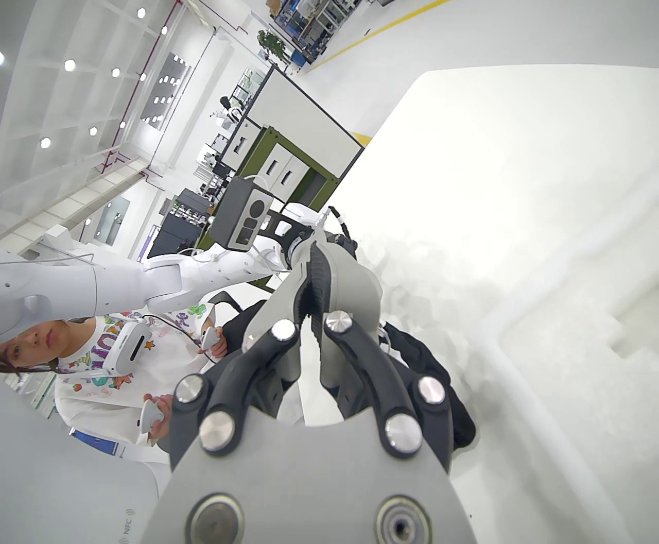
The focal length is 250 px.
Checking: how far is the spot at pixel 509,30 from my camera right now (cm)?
111.7 centimetres

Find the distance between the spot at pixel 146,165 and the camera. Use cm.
533.1 centimetres

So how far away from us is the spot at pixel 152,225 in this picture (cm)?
548.6 centimetres

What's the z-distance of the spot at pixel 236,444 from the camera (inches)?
2.2 inches

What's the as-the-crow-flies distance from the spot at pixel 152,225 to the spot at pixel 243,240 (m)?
6.512 metres

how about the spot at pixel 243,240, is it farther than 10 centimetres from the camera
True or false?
True

